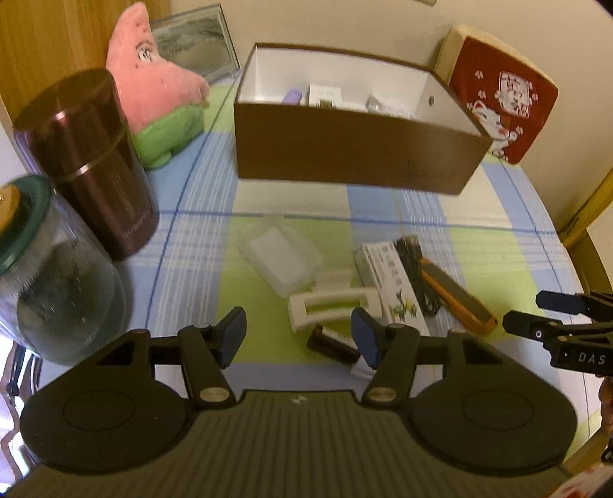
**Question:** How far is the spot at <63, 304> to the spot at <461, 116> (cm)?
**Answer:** About 53.7 cm.

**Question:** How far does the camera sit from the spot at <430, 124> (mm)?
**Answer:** About 290 mm.

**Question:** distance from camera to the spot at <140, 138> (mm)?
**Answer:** About 298 mm.

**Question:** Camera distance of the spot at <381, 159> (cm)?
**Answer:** About 34.1 cm.

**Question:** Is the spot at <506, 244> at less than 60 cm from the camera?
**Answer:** Yes.

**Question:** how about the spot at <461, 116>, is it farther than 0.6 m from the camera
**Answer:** No.

